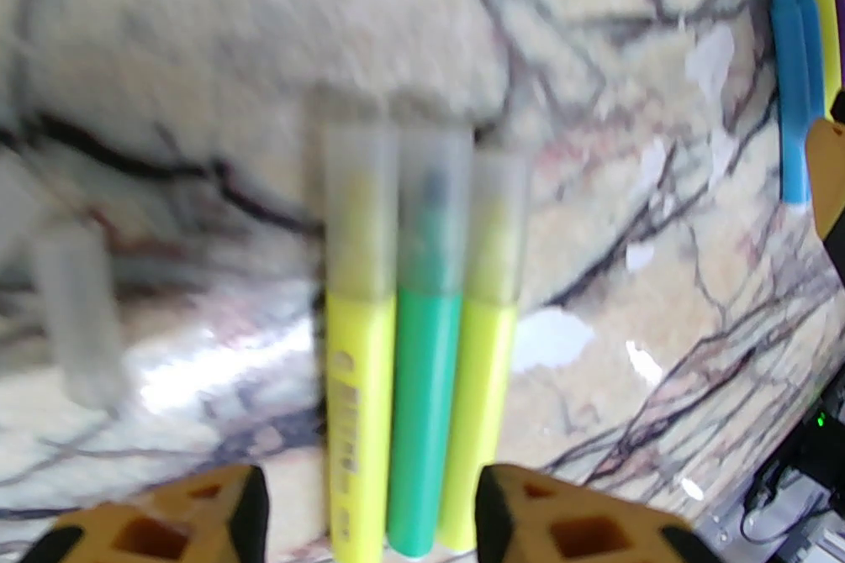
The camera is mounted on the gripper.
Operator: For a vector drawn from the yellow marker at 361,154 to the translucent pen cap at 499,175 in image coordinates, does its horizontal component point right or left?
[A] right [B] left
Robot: A
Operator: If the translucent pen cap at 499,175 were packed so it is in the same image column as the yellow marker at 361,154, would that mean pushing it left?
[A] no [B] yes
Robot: B
